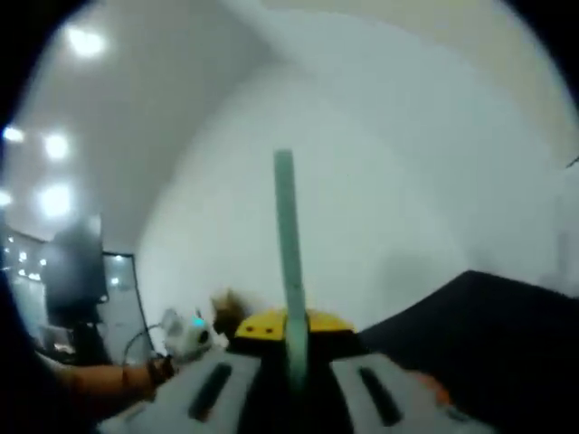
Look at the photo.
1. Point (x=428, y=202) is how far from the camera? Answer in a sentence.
The distance from the camera to point (x=428, y=202) is 50.7 cm.
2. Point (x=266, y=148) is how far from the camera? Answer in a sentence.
The distance from the camera to point (x=266, y=148) is 88.8 cm.
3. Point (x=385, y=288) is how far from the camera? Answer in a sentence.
The distance from the camera to point (x=385, y=288) is 53.9 cm.
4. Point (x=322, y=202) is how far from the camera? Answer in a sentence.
The distance from the camera to point (x=322, y=202) is 70.1 cm.
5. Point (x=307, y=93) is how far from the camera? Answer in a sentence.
The distance from the camera to point (x=307, y=93) is 82.6 cm.
